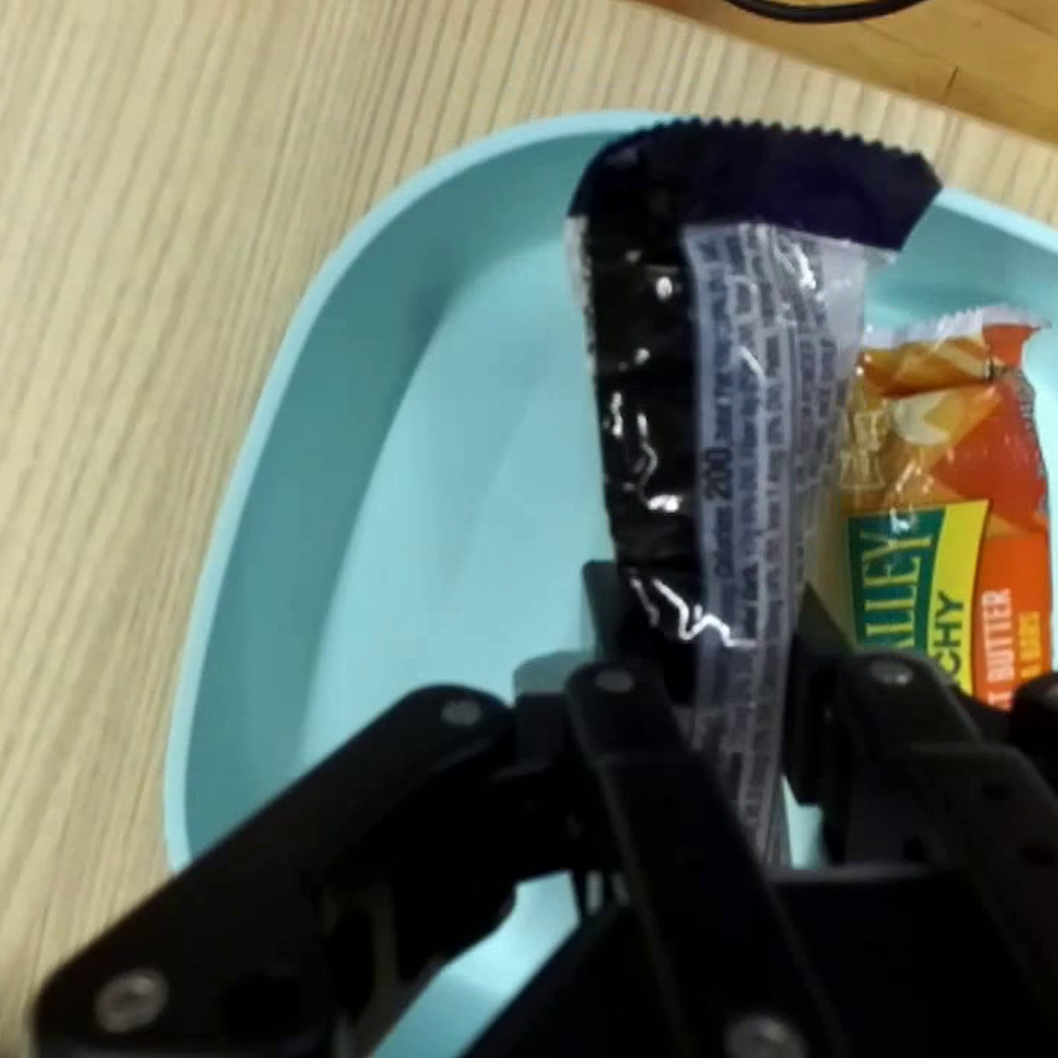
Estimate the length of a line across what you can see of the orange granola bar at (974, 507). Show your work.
Real span ≈ 3.6 cm
Opposite edges: (843, 515), (1047, 504)
Apparent span = √((1047 − 843)² + (515 − 504)²) = 204 px
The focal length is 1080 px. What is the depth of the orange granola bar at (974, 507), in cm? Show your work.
Depth = focal length × real span / apparent span = 1080 × 3.6 / 204 = 19.1 cm
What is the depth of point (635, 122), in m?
0.202
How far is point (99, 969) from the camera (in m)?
0.085
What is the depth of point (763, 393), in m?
0.142
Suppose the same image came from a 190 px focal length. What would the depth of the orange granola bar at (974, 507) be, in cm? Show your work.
Depth = focal length × real span / apparent span = 190 × 3.6 / 204 = 3.4 cm
